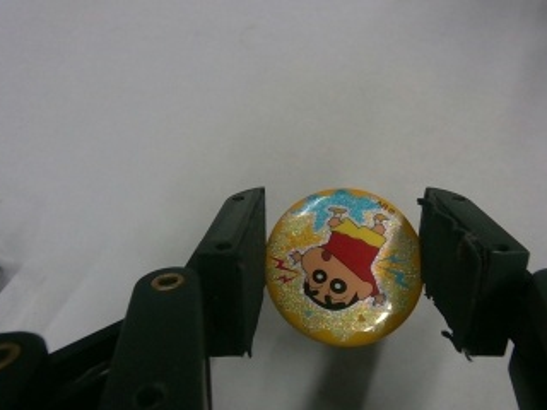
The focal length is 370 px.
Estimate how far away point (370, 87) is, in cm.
17.5
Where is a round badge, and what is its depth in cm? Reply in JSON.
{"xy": [342, 248], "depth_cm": 9.0}
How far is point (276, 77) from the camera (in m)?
0.180
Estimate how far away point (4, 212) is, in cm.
14.9
